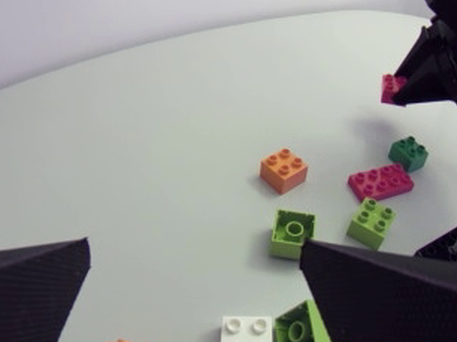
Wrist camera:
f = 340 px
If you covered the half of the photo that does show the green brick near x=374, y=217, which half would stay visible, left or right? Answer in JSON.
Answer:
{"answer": "left"}
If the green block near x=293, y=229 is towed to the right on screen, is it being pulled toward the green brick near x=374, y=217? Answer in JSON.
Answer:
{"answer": "yes"}
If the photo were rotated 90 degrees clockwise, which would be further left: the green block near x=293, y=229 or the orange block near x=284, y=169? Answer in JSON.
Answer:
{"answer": "the green block"}
